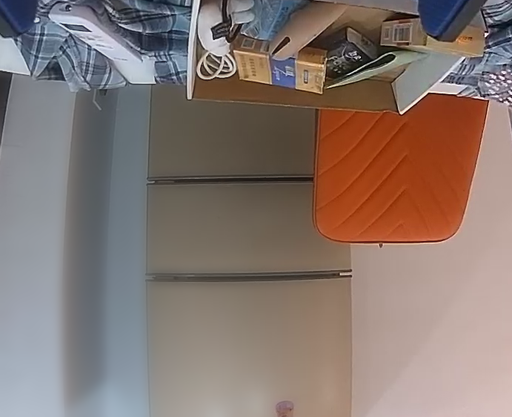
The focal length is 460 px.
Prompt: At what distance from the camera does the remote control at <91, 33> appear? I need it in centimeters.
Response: approximately 34.5 cm

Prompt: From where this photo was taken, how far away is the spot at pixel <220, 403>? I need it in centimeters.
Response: approximately 108.9 cm

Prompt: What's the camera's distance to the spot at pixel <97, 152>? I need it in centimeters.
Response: approximately 151.1 cm

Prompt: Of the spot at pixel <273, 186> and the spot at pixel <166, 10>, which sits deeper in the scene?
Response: the spot at pixel <273, 186>

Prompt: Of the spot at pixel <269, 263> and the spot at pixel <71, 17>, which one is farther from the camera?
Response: the spot at pixel <269, 263>

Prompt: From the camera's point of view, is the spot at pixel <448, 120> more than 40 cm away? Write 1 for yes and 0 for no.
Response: 1

